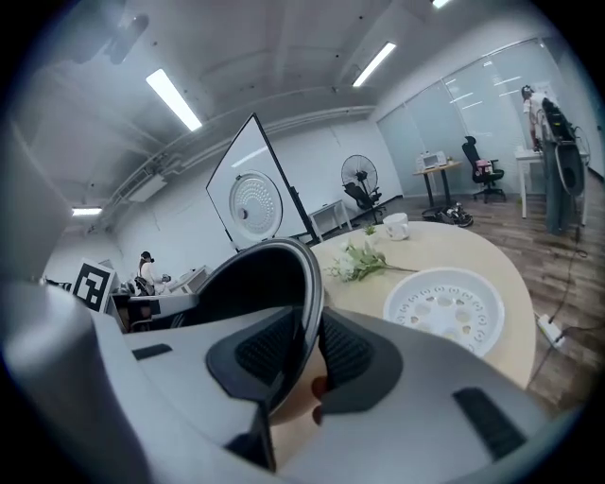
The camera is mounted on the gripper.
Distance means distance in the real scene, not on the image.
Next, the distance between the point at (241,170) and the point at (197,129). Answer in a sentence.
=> Measured point to point, the point at (241,170) and the point at (197,129) are 254 cm apart.
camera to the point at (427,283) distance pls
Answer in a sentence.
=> The point at (427,283) appears at a camera distance of 26 cm.
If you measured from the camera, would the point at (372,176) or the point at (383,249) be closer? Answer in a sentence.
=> In the depth comparison of the point at (372,176) and the point at (383,249), the closer one is the point at (383,249).
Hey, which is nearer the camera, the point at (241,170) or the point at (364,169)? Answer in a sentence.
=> Of the point at (241,170) and the point at (364,169), the shallower in depth is the point at (241,170).
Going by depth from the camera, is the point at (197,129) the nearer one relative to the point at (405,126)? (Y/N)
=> Y
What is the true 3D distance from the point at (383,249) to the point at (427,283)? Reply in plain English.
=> Straight-line distance, the point at (383,249) to the point at (427,283): 27 cm.
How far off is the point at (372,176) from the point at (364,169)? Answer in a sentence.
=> Taking depth into account, the point at (364,169) and the point at (372,176) are 20 cm apart.
